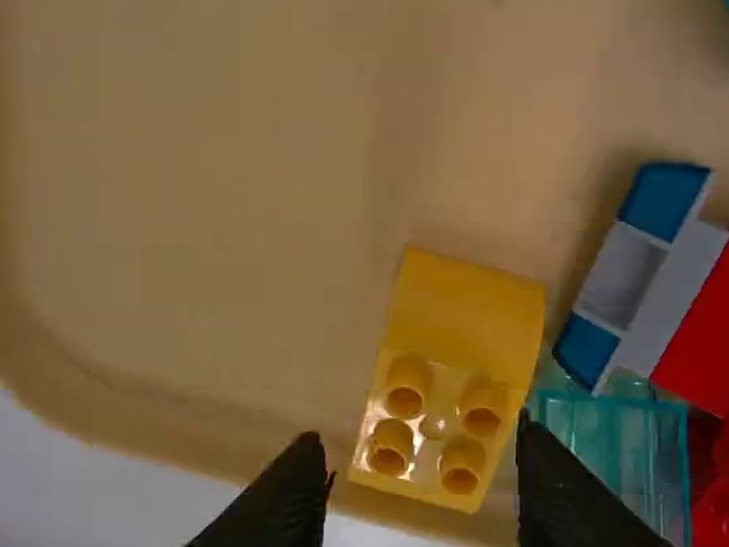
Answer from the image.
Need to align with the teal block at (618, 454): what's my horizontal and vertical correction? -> right 1.7 inches, then down 0.6 inches
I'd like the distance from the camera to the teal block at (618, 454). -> 4.5 inches
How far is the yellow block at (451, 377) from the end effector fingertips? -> 0.7 inches
